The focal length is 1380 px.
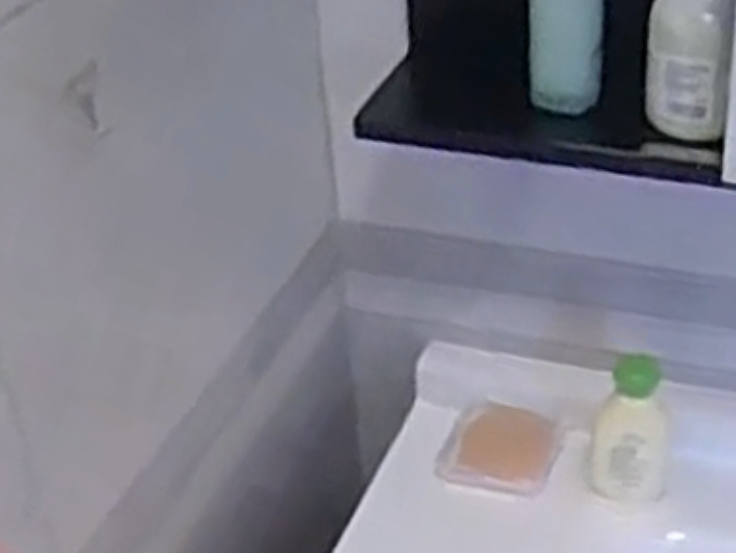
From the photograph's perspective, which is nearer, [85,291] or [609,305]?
[85,291]

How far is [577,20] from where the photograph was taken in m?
0.851

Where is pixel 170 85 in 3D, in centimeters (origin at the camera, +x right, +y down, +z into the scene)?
(-11.9, -11.5, 86.2)

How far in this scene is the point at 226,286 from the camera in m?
0.943

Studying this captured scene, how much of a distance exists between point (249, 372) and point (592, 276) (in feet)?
0.874

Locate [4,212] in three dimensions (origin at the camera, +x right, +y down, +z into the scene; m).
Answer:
(-0.177, -0.031, 0.699)

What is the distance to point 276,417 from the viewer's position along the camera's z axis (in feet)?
3.438

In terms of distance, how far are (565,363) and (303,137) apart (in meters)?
0.263

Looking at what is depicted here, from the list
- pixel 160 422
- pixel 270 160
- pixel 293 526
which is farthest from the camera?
pixel 293 526

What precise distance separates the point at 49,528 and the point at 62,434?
52mm

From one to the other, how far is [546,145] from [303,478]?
372 millimetres

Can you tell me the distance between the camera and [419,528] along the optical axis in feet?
3.239

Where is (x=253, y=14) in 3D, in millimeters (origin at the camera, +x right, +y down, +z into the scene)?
(-75, -173, 937)

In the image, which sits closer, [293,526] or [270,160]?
[270,160]

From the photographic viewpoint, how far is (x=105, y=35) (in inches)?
30.74

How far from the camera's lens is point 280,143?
39.32 inches

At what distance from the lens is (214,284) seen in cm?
93.1

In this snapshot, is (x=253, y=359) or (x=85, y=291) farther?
(x=253, y=359)

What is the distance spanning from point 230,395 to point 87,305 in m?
0.207

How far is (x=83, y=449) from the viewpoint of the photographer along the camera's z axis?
2.651ft

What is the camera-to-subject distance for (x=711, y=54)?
80.5 cm

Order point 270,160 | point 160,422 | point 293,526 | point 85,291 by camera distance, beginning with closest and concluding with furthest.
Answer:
1. point 85,291
2. point 160,422
3. point 270,160
4. point 293,526

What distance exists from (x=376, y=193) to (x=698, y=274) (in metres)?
0.252
